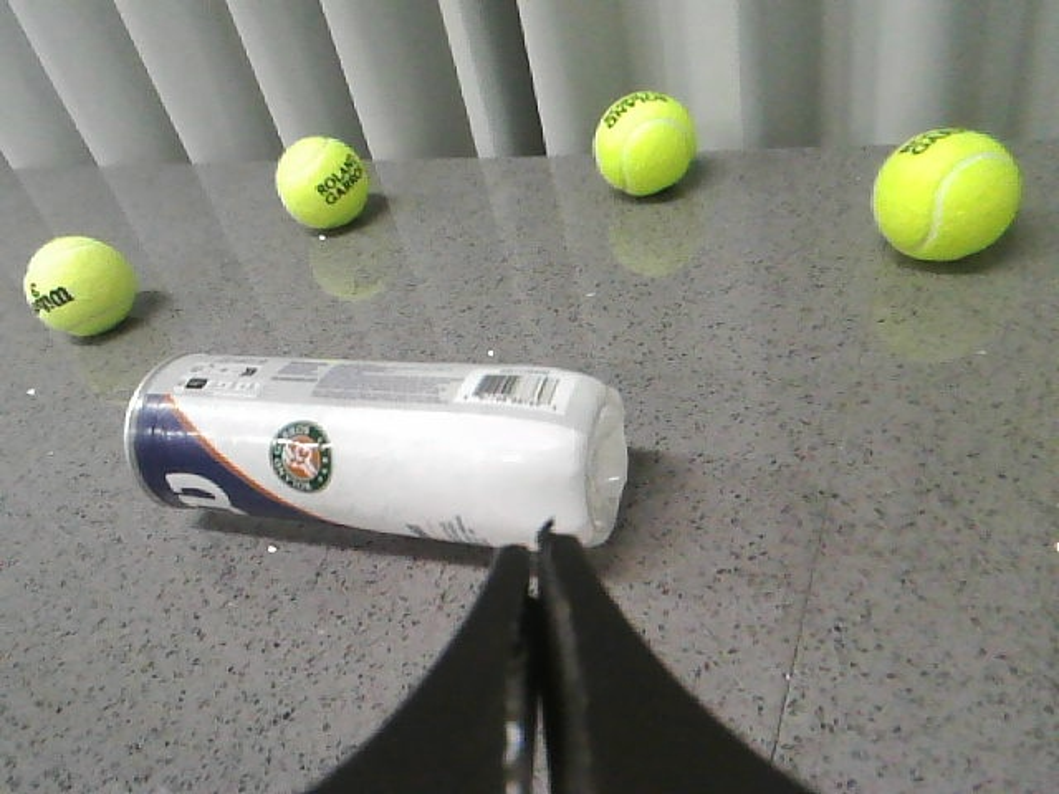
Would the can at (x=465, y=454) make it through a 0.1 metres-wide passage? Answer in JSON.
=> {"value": true}
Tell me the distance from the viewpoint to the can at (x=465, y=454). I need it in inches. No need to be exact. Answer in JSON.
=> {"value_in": 12}
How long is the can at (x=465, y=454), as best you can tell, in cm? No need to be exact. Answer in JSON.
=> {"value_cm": 21}
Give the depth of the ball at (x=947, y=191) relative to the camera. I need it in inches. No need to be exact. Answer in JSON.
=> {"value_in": 16}
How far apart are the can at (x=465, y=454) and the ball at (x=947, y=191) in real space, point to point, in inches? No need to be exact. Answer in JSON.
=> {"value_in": 11}
